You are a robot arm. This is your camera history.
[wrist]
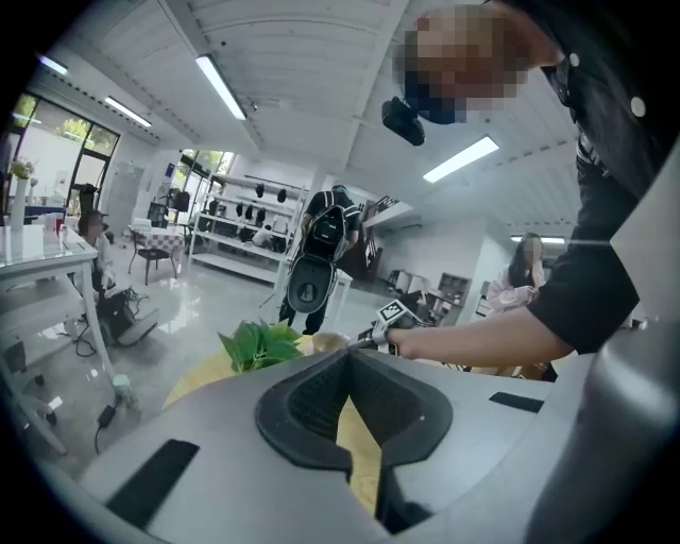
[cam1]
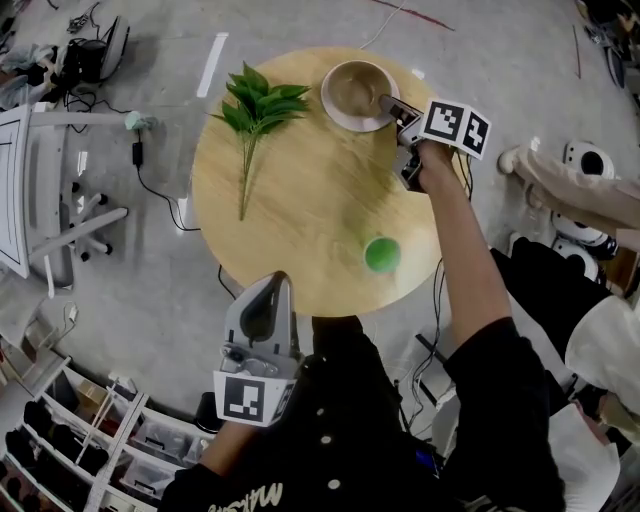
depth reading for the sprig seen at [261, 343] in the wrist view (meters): 0.30
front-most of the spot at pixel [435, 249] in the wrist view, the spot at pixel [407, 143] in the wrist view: spot at pixel [407, 143] in the wrist view
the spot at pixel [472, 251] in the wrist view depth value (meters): 3.09
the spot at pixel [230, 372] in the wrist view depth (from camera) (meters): 0.26
